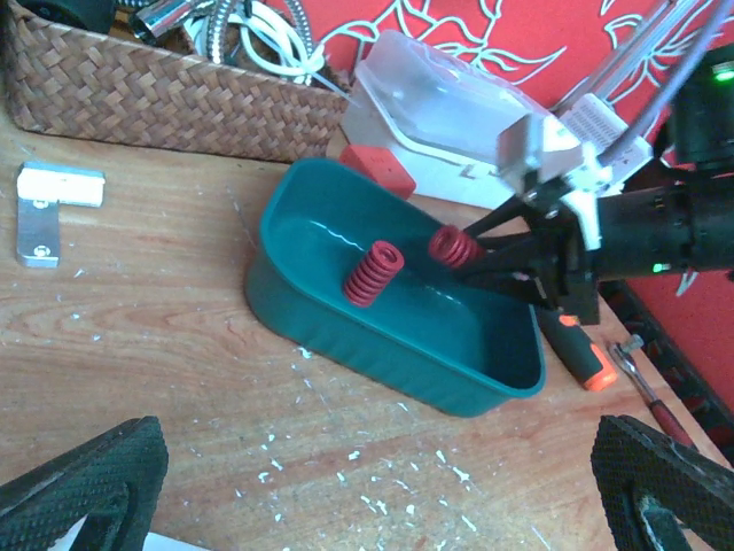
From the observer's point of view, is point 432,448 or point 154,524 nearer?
point 154,524

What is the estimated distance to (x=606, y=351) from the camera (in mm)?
578

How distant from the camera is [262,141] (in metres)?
0.411

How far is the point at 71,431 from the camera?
0.216 metres

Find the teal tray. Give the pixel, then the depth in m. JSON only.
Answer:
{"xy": [345, 333], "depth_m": 0.295}

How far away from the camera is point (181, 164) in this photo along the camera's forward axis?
0.379 meters

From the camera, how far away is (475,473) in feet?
1.091

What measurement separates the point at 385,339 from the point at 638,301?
600 mm

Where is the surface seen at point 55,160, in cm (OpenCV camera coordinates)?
(-22.7, -8.6, 31.4)

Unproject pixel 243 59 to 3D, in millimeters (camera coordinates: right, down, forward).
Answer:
(-120, -203, 406)

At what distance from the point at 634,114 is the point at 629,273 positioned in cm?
62.0

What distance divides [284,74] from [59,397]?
314mm

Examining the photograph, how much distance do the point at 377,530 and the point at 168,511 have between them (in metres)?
0.120

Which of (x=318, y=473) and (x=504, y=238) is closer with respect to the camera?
(x=318, y=473)

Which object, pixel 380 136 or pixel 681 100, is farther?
pixel 380 136

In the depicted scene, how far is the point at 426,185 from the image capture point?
56.1 cm

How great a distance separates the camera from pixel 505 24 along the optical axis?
64.3 cm

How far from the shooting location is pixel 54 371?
9.01 inches
